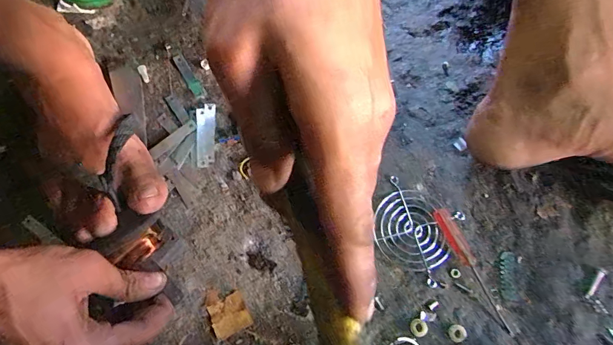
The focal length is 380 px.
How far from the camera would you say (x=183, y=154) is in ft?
1.274

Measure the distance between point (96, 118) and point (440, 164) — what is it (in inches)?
12.94

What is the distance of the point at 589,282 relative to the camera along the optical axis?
35.7 centimetres

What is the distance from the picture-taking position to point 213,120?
0.401 m

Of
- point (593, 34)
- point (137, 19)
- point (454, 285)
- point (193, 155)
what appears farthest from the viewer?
point (137, 19)

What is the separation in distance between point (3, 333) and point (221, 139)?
0.768 feet

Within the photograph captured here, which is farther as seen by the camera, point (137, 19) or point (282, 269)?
point (137, 19)

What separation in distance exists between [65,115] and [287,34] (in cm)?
28.9

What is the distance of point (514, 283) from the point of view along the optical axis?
0.357 m

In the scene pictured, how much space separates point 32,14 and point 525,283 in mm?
479

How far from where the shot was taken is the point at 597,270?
360mm

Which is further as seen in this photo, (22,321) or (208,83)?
(208,83)

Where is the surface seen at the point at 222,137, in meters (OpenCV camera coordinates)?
(-0.088, -0.037, 0.397)

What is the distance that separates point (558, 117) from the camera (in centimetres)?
32.1

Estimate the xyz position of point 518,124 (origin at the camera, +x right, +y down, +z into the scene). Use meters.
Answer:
(0.184, -0.041, 0.341)

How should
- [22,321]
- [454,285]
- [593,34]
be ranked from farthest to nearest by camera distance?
[454,285], [593,34], [22,321]

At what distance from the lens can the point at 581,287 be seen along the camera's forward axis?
1.170ft

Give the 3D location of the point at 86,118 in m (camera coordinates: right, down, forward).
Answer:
(-0.192, -0.047, 0.330)

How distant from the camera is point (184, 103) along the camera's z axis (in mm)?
407

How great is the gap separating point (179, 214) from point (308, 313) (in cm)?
15.3

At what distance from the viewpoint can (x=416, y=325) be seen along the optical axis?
0.339 metres

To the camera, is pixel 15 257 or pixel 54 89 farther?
pixel 54 89

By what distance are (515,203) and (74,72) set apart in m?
0.418
